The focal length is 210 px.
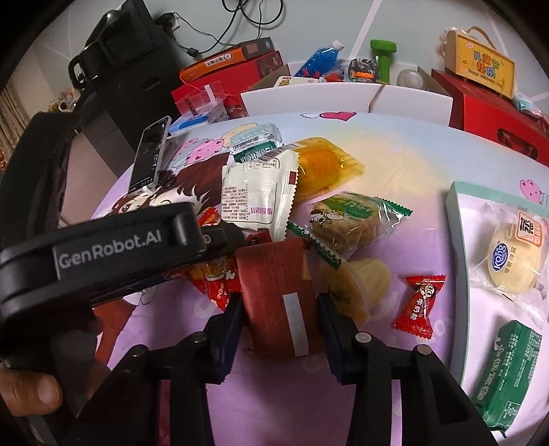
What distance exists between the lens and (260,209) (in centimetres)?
13.9

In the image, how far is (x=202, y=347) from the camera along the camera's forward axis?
0.237ft

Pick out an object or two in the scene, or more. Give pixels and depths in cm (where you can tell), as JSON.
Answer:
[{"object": "small red candy", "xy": [419, 300], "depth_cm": 10.3}, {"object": "dark red packet", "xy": [278, 298], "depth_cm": 10.9}, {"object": "green pack", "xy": [507, 367]}, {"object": "teal-rimmed tray", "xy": [455, 220], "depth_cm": 12.0}, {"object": "orange pouch", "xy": [322, 164], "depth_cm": 16.8}, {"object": "pale yellow jelly cup", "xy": [360, 284], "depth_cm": 10.3}]

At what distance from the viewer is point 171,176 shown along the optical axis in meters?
0.28

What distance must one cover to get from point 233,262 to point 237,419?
0.11 metres

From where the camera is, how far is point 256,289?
11.0cm

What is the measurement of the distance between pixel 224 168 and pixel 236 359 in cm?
15.0

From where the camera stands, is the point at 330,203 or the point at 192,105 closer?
the point at 330,203

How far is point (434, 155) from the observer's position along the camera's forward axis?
18.2cm

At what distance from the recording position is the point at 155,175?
280mm

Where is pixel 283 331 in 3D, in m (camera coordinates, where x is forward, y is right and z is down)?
(0.106, 0.003, 0.048)

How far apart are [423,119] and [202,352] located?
414 millimetres

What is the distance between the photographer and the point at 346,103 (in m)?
0.29

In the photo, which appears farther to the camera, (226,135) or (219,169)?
(226,135)

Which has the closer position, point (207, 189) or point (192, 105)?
point (207, 189)

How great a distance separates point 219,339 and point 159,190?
0.27 meters

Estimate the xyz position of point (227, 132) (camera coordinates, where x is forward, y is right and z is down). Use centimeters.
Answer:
(31.3, -8.4, -18.3)

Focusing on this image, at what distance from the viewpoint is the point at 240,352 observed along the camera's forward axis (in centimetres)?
13.0
